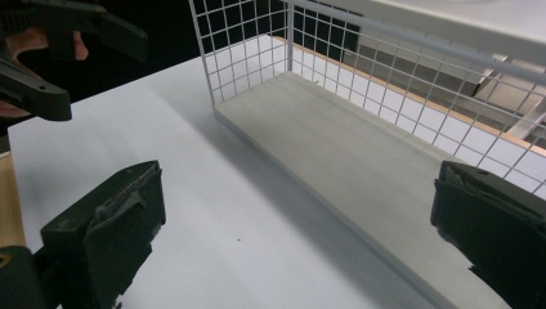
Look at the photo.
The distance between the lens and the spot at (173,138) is 38.9 cm.
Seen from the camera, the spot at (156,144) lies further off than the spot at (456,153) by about 6.3 cm.
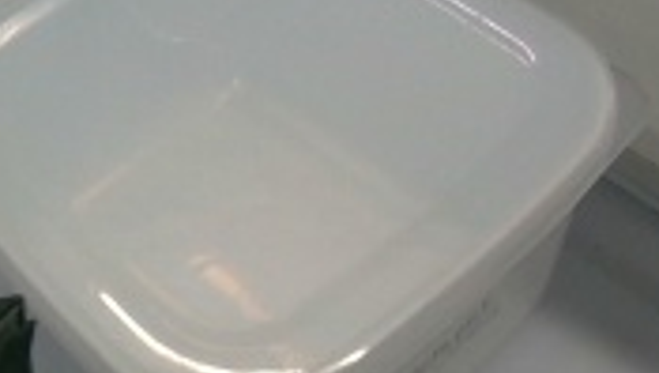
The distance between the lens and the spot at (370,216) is 14.1 cm.
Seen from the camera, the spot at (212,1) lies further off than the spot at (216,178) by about 3.3 cm.
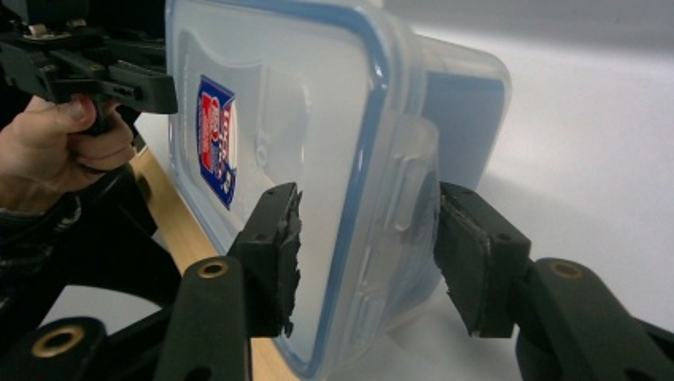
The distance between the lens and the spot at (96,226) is 40.4 cm.
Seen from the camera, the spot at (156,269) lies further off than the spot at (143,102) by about 27.8 cm.
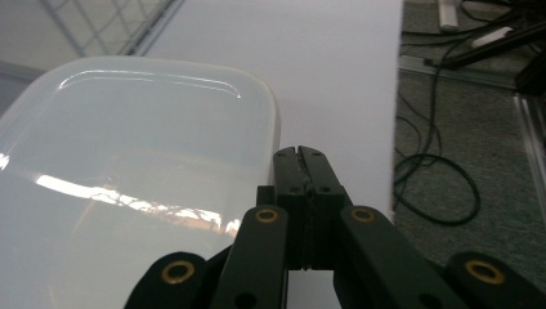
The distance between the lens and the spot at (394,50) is 23.0 cm.
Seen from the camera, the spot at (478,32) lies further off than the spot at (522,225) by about 37.5 cm.
